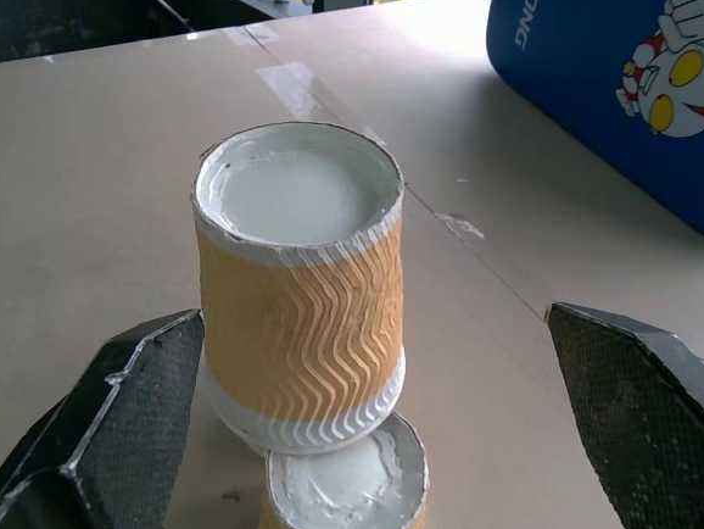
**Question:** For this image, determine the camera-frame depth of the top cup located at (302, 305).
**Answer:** ~120 millimetres

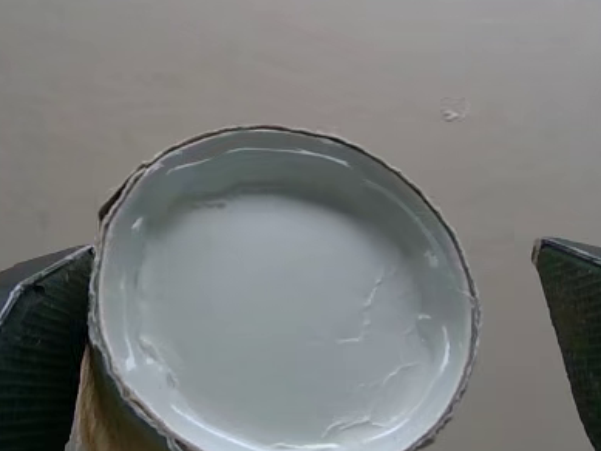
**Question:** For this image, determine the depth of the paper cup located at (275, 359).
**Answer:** ~84 millimetres

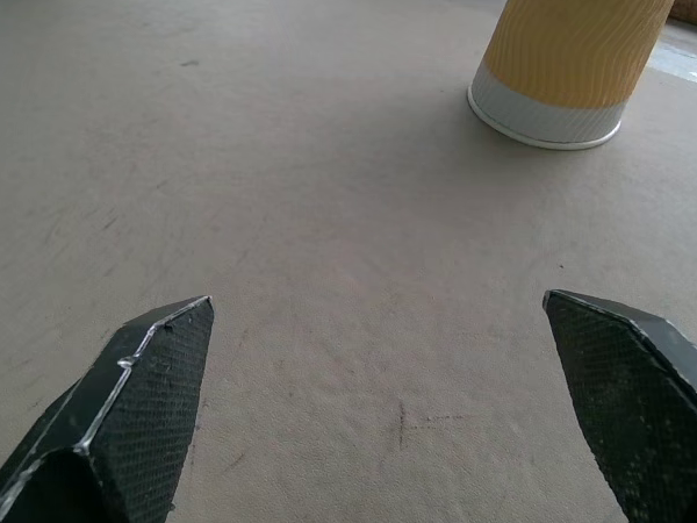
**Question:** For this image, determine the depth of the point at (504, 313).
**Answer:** ~146 millimetres

